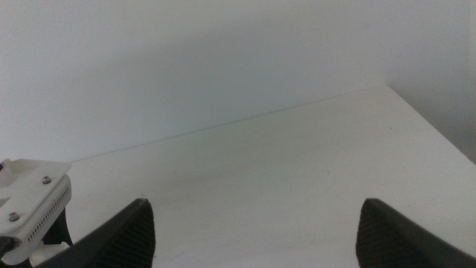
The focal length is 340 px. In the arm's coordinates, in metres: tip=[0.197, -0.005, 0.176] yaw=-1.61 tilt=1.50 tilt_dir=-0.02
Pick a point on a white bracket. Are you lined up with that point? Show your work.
White bracket: at (30, 201)
Going straight down, the gripper lands: below the picture
Error right in the picture ≈ -0.191 m
Error up in the picture ≈ 0.134 m
Picture right, in the arm's axes = (cos(yaw), sin(yaw)) = (cos(-1.61), sin(-1.61)) = (-0.039, -0.999)
Picture up, in the arm's axes = (-sin(yaw), cos(yaw)) = (0.999, -0.039)
Move = error right × picture right + error up × picture up = -0.191 × (-0.039, -0.999) + 0.134 × (0.999, -0.039) = (0.141, 0.186) m
New position = tip + move = (0.197, -0.005) + (0.141, 0.186) = (0.338, 0.181) m
Length of the move = √(0.141² + 0.186²) = 0.233 m
Lined up (within 0.02 m)? 0.233 ≥ 0.02, so no
